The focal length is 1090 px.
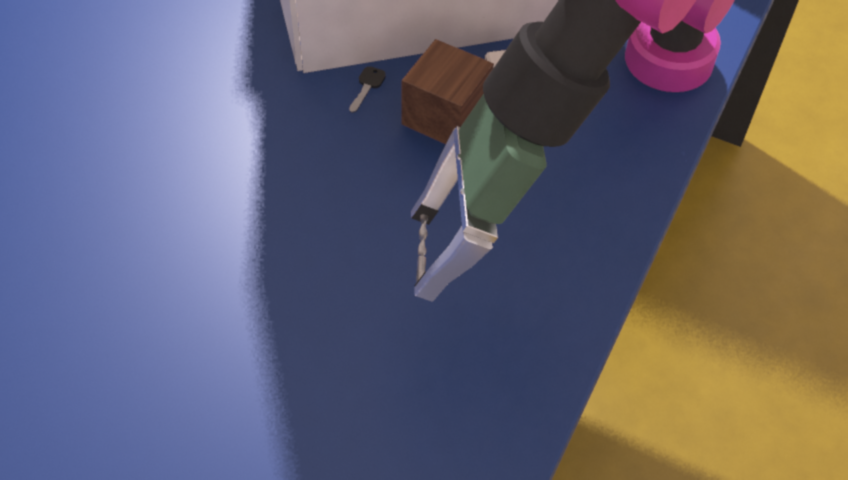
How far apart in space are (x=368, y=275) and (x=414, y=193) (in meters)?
0.086

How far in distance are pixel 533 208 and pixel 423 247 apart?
15.8cm

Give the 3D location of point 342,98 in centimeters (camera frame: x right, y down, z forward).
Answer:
(-7.0, -12.1, 93.1)

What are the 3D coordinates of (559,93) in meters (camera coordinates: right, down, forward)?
(0.076, -0.082, 0.611)

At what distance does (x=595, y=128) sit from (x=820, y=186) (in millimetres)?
982

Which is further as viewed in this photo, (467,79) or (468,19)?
(468,19)

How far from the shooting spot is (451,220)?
85.9 cm

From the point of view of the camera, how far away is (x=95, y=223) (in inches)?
33.52

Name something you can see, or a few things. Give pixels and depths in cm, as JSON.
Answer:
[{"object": "cube", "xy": [442, 90], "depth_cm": 86.4}, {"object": "key", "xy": [368, 84], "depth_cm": 93.7}]

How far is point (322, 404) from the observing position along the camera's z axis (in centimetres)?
76.5

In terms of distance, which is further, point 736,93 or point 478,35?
point 736,93

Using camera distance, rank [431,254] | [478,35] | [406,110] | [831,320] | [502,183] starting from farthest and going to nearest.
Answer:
1. [831,320]
2. [478,35]
3. [406,110]
4. [431,254]
5. [502,183]

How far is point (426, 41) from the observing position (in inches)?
37.52

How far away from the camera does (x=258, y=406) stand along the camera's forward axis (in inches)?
30.04

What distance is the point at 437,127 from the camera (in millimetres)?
892

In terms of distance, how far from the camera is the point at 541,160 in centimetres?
63.3

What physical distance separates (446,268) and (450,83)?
0.238 m

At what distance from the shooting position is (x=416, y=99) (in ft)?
2.883
